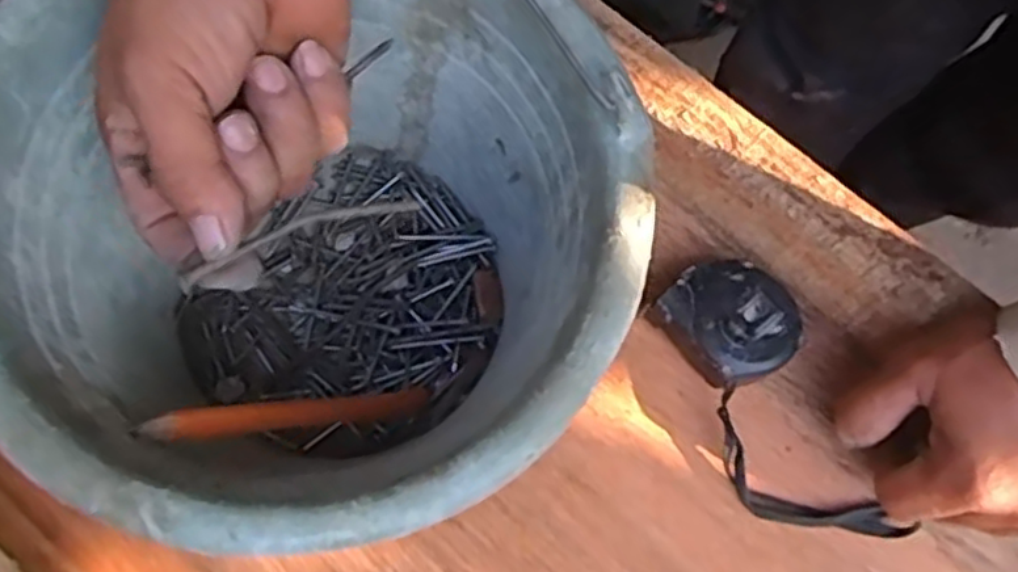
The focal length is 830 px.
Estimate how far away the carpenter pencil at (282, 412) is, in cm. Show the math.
Opposite edges: (134, 429), (427, 401)
Actual size across the view ~ 12.0 cm
Size in the image = sqrt((427 - 134)**2 + (429 - 401)**2) = 294 px
Distance from the camera = focal length * actual size / size in the image = 830 * 12.0 / 294 = 33.9 cm
